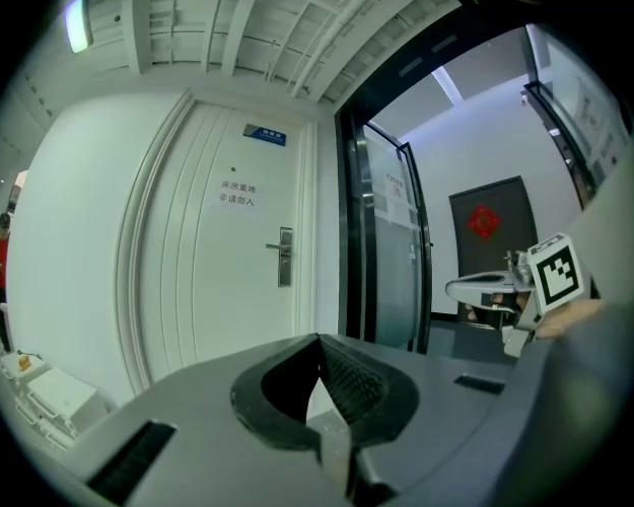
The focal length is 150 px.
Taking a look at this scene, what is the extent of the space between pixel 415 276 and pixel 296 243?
1053 millimetres

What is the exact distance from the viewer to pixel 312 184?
3.211ft

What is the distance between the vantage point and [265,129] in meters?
0.914

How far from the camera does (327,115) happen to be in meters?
1.249

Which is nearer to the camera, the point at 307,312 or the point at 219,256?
the point at 219,256

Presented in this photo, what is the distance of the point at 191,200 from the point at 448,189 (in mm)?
4797

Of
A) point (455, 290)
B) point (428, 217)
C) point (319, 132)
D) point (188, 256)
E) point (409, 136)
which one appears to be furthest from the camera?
point (409, 136)

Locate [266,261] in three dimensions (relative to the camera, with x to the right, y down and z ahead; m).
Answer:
(-0.276, 0.041, 0.808)

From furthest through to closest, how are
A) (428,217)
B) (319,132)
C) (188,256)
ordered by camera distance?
1. (428,217)
2. (319,132)
3. (188,256)

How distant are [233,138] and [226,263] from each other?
0.811m

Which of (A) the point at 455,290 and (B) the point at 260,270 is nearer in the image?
(A) the point at 455,290

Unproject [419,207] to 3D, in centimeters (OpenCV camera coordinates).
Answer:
(103.5, -47.2, 134.4)

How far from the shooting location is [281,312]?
0.803 meters

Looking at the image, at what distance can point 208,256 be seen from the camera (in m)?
0.663

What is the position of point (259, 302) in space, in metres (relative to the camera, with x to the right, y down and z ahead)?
(-0.304, 0.258, 0.754)

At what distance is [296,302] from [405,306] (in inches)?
33.81

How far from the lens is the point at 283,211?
90.2 cm

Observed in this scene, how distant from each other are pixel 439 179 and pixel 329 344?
4.904m

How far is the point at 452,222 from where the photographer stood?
2881 millimetres

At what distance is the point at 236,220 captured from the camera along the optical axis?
75.8 centimetres

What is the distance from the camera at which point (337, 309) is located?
95.6 cm

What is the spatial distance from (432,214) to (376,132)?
314.5 centimetres
